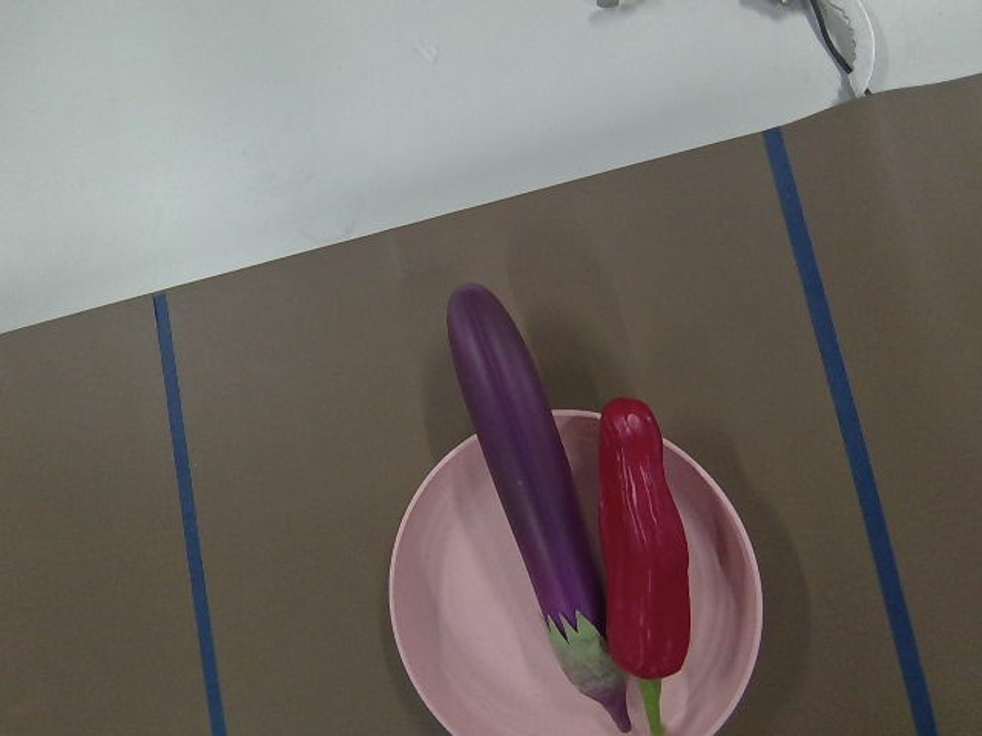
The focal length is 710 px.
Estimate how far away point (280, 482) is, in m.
0.456
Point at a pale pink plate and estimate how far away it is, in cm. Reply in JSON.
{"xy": [468, 627], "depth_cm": 41.6}
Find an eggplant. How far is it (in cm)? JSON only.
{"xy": [507, 402], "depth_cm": 35.9}
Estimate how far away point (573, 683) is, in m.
0.374
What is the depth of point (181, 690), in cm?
45.9
